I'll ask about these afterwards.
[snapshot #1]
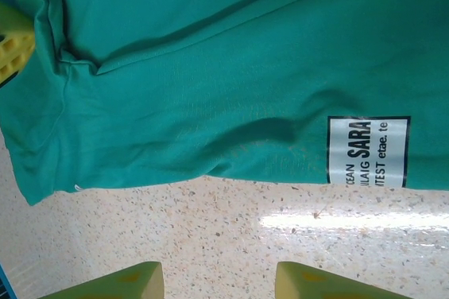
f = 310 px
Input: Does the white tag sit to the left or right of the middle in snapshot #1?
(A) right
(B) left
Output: A
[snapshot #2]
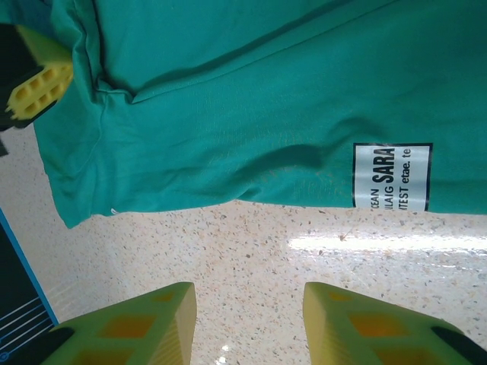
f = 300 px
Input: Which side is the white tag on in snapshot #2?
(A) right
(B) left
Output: A
